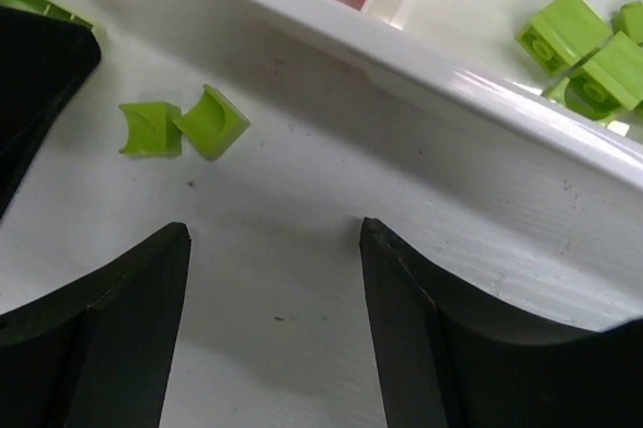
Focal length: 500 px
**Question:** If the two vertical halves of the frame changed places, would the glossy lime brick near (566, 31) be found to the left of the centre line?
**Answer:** yes

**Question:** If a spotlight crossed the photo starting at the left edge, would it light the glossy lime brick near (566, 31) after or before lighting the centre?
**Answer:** after

